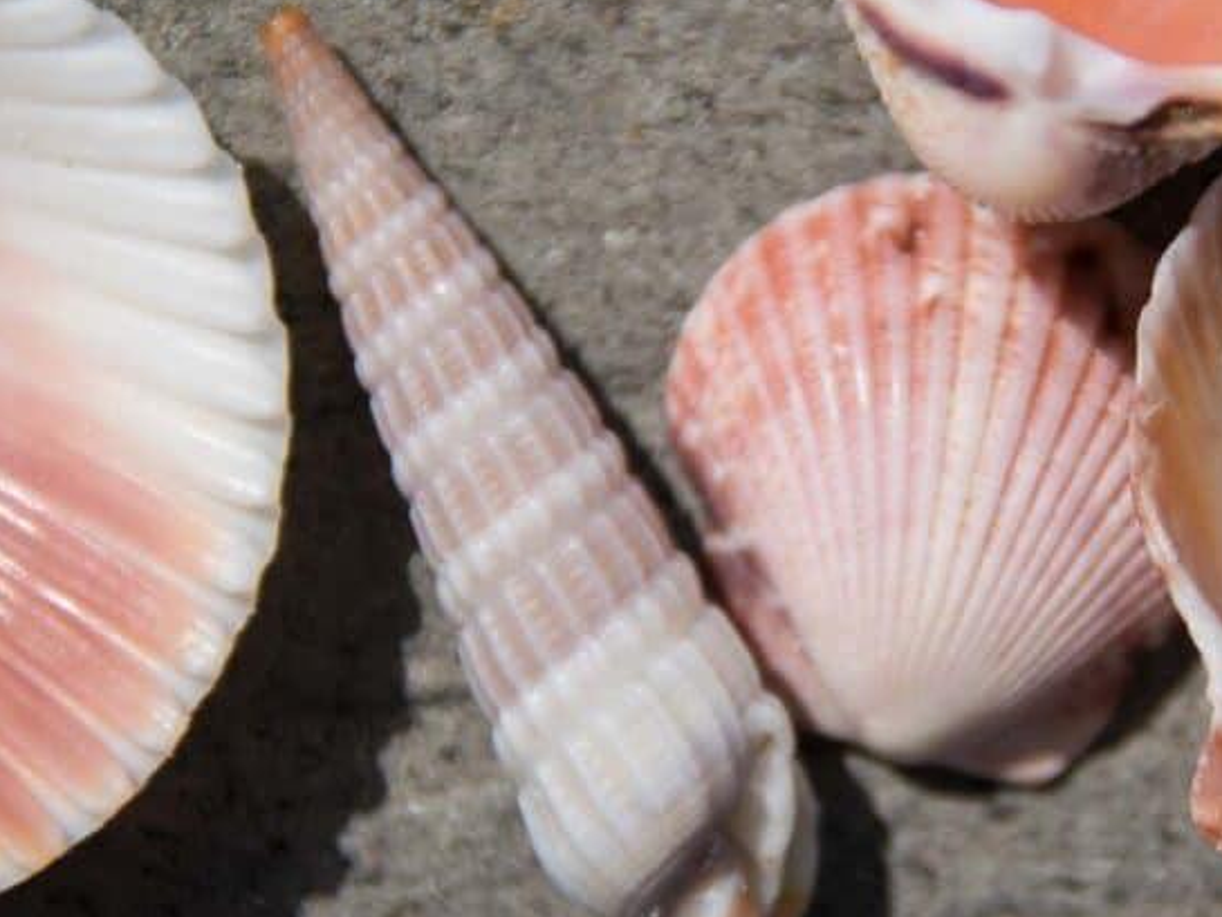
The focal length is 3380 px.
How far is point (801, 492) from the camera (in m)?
0.15
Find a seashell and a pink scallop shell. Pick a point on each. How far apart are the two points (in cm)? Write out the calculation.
Seashell: pixel (552, 561), depth ~ 14.0 cm
Pink scallop shell: pixel (927, 469), depth ~ 14.4 cm
Gap across the image ~ 1.6 cm
Depth gap = 14.4 - 14.0 = 0.4 cm
Straight-line distance = sqrt(gap across the image**2 + depth gap**2) = sqrt(1.6**2 + 0.4**2) = 1.6 cm
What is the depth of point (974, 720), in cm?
14.6
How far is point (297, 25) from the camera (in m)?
0.14
